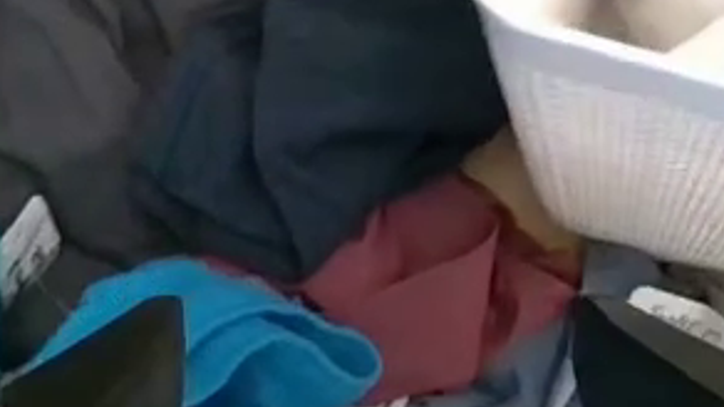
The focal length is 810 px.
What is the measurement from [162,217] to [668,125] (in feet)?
0.719

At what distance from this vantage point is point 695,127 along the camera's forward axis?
200mm

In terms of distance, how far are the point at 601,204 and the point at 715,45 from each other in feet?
0.215

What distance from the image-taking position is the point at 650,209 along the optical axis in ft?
0.924

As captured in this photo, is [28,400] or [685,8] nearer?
[28,400]

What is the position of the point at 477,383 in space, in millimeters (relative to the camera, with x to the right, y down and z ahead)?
(49, 78, 356)

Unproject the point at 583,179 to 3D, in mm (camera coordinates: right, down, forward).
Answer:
(74, -8, 278)

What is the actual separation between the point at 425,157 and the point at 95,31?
155 mm

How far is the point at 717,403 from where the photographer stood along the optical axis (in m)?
0.077

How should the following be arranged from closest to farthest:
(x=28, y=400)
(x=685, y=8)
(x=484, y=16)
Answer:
1. (x=28, y=400)
2. (x=484, y=16)
3. (x=685, y=8)

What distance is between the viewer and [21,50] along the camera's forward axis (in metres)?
0.342

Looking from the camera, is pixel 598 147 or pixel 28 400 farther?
pixel 598 147

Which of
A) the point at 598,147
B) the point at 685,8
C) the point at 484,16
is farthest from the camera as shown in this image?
the point at 685,8

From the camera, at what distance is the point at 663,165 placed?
237 millimetres

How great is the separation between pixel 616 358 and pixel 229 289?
8.64 inches

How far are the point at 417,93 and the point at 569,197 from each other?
0.079 m

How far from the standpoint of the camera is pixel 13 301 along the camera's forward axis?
1.057ft

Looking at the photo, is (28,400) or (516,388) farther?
(516,388)

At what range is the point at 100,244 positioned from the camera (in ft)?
1.149

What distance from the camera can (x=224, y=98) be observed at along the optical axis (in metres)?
0.342

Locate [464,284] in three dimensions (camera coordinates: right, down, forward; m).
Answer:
(0.043, 0.034, 0.350)

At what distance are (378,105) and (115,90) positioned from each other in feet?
0.369

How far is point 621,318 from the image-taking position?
98mm
